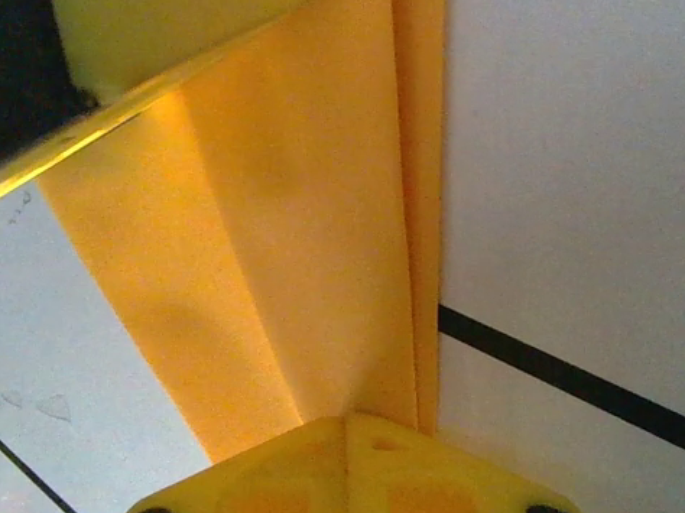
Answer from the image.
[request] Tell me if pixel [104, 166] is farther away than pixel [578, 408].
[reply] Yep.
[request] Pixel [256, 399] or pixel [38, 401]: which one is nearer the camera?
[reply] Pixel [256, 399].
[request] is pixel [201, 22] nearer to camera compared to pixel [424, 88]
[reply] Yep.
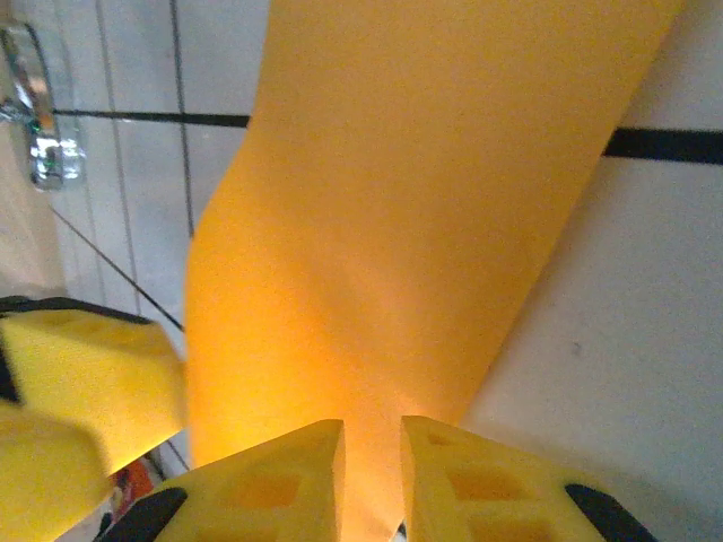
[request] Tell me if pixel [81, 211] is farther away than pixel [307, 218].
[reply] Yep.
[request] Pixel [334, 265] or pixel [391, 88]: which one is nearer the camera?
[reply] Pixel [391, 88].
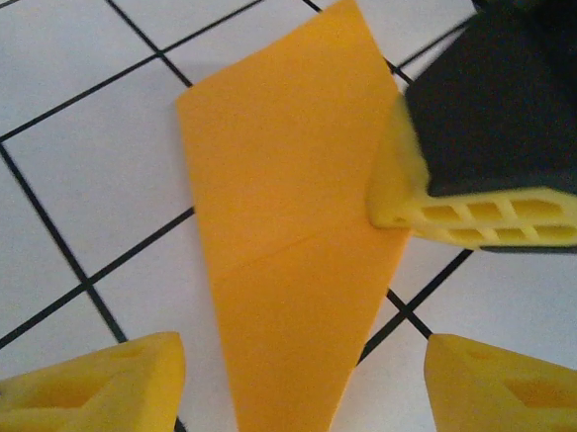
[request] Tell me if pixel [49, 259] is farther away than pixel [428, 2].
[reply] Nope.
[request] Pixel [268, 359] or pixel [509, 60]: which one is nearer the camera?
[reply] Pixel [509, 60].
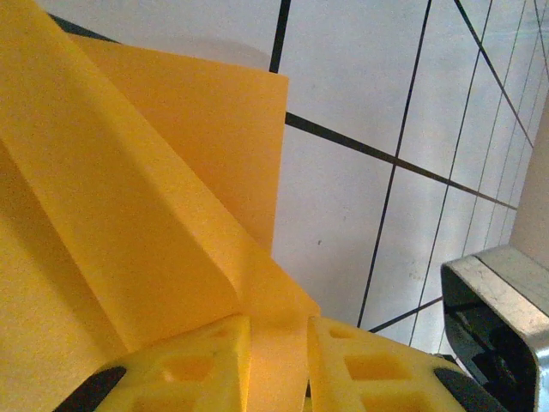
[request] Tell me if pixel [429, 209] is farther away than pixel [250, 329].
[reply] Yep.
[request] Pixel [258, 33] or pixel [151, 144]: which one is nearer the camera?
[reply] Pixel [151, 144].
